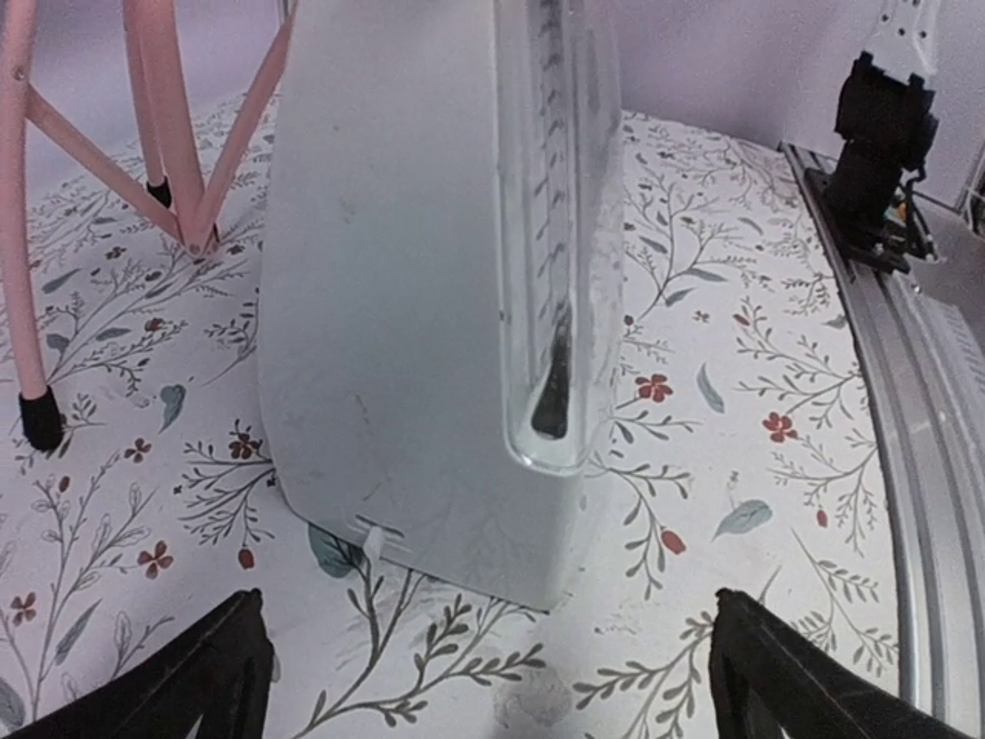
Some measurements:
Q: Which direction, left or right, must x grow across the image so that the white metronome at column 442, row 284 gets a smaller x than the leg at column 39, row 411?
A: Left
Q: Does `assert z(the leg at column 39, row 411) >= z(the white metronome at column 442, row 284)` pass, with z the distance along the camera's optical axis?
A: Yes
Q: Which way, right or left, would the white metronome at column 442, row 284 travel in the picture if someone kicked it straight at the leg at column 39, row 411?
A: Left
